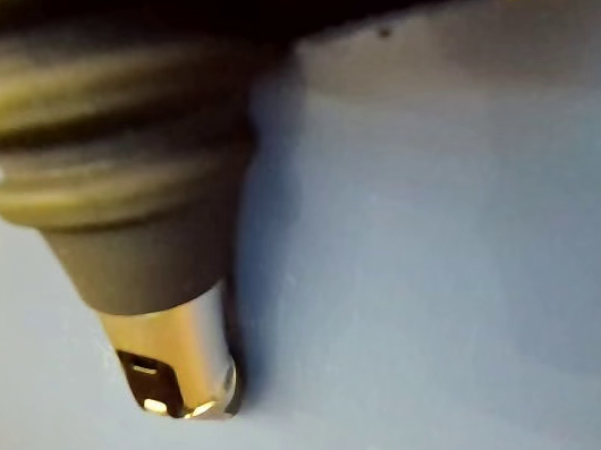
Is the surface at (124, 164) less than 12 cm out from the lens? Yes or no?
yes
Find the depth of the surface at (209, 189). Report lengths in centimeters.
7.5 cm
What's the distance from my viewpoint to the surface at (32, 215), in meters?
0.065 m
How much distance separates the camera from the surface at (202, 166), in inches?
2.8 in
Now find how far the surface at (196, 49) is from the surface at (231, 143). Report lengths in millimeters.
20 mm
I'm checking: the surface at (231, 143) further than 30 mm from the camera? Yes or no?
yes
